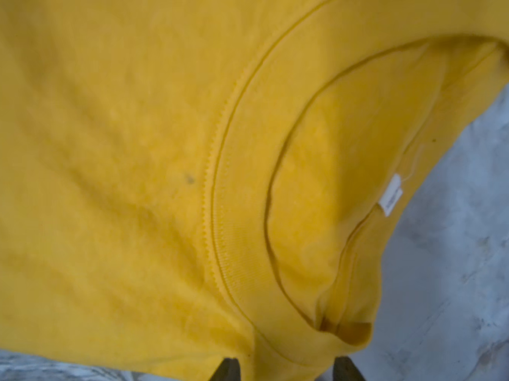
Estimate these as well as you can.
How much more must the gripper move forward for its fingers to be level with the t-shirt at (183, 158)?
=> about 2.5 centimeters
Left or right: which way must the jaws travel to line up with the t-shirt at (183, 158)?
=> left
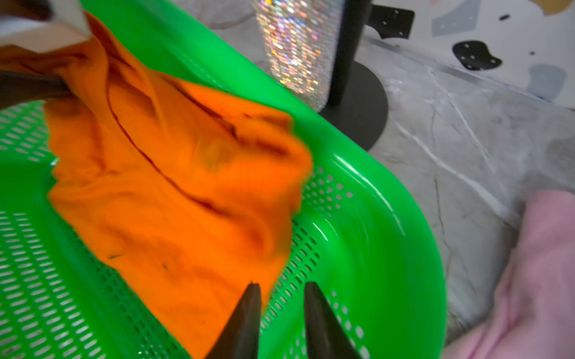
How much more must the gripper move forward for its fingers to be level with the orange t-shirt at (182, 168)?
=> about 6.2 centimeters
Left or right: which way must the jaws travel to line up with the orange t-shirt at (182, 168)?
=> left
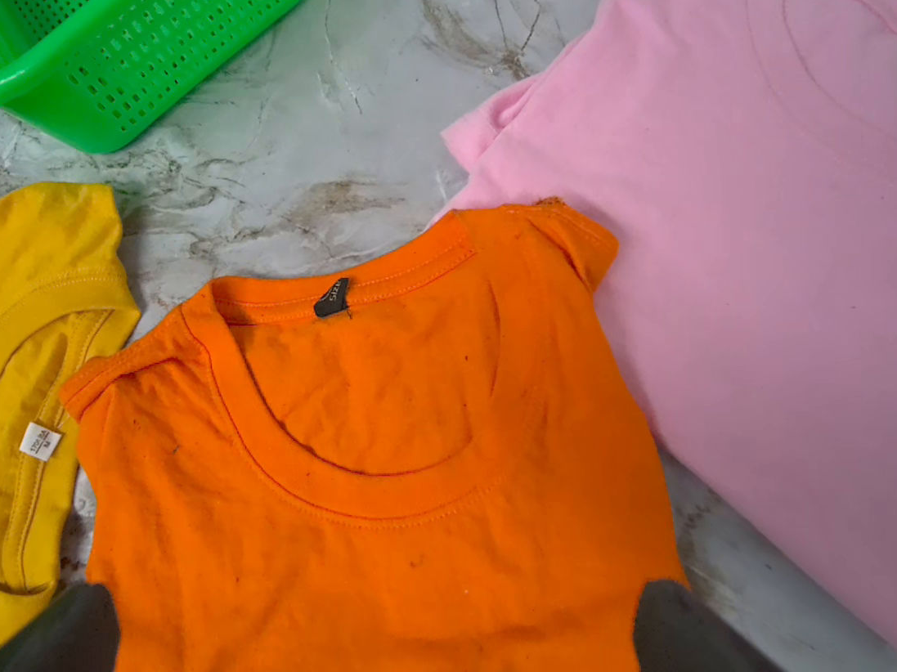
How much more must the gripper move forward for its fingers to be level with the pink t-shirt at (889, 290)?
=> about 14.2 centimeters
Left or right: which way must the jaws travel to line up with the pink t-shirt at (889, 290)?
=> right
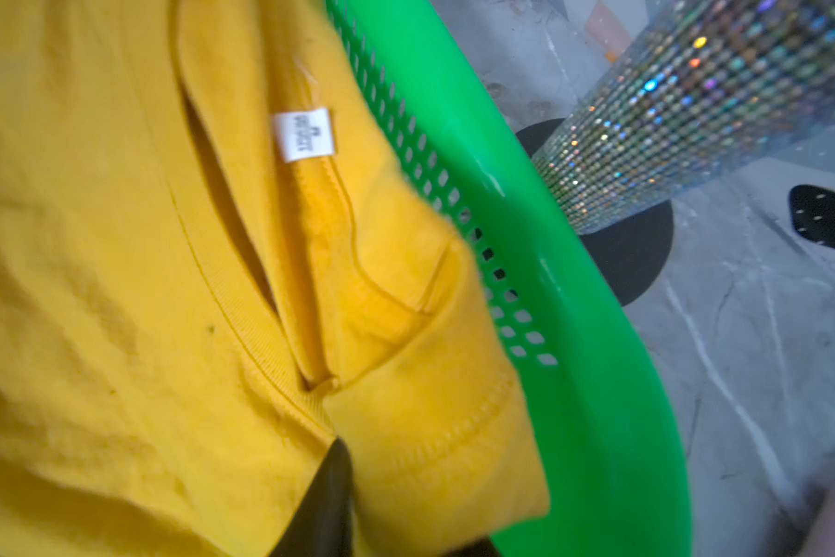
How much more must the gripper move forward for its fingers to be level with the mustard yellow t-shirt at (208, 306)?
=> about 3.1 centimeters
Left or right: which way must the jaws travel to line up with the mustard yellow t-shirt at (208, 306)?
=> left
